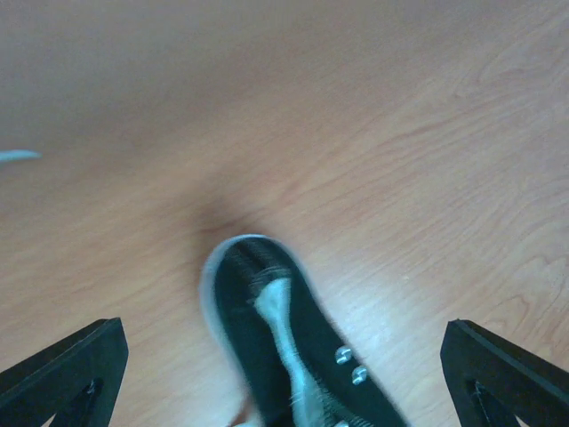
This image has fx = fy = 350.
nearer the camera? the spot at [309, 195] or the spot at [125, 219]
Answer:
the spot at [125, 219]
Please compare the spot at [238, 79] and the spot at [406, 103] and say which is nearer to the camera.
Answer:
the spot at [238, 79]
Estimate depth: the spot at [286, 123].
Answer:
approx. 23.1cm
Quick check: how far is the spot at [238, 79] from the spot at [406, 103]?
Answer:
approx. 12.6cm
